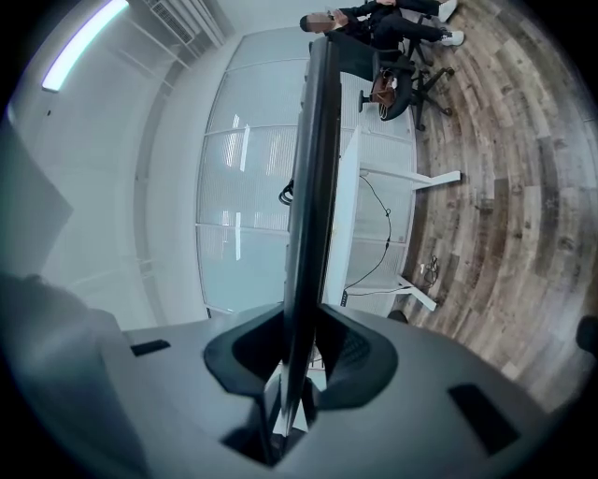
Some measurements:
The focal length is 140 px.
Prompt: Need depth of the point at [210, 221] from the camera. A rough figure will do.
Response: 134 cm

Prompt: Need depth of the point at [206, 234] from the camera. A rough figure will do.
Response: 136 cm

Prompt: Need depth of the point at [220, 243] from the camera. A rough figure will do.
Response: 136 cm

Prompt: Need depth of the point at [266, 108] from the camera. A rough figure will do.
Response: 112 cm

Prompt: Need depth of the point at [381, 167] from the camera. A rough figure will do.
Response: 84 cm

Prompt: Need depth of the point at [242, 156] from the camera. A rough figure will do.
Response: 122 cm

